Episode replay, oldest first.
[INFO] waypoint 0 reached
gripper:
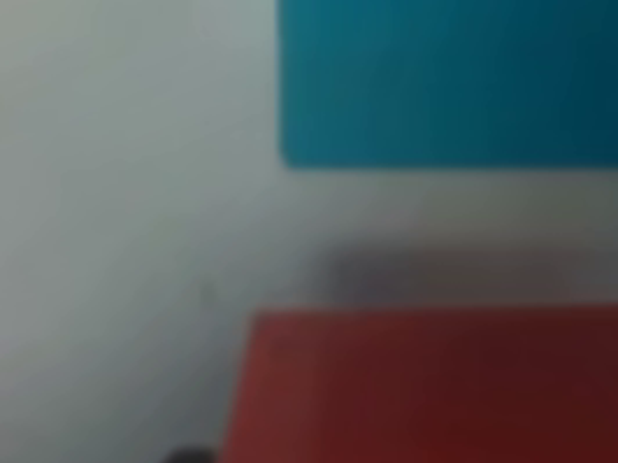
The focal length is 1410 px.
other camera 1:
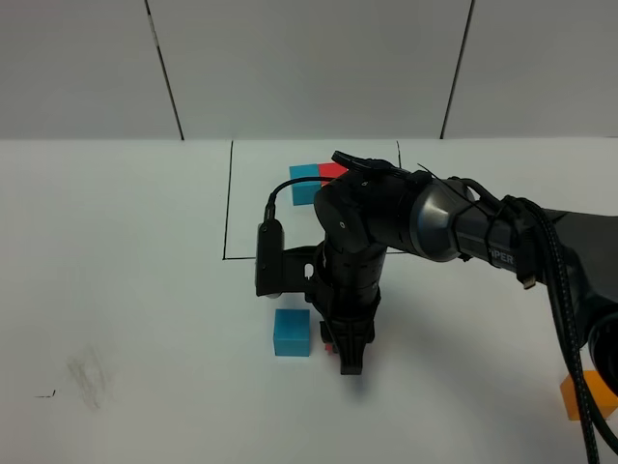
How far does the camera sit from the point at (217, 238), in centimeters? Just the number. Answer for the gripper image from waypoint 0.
14.8
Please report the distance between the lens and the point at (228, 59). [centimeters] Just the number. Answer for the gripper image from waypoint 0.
14.1
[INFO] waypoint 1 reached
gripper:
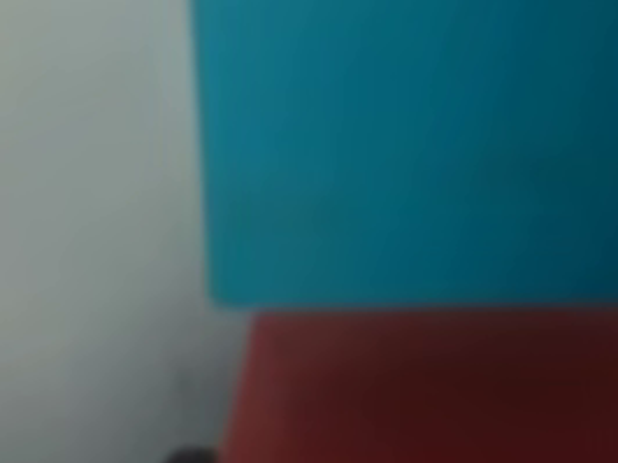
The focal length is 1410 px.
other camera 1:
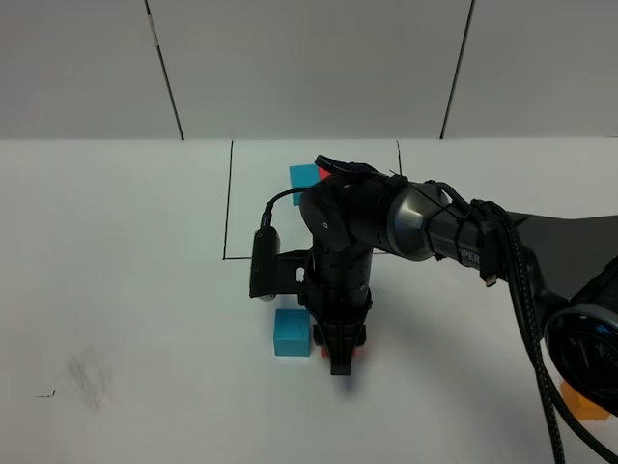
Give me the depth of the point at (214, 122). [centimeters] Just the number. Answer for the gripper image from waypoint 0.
14.3
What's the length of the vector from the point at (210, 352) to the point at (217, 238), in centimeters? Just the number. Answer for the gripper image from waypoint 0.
1.3
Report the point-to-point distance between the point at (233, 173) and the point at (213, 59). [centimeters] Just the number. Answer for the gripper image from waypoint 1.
0.7
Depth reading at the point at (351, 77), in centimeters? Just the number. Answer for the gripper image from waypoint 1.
8.8
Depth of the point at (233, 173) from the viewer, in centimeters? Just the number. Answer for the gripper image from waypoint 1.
9.0
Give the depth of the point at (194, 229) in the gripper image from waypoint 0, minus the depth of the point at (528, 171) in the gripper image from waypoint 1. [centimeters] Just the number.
5.8
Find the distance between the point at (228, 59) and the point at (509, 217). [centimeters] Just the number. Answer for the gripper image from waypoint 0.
3.4
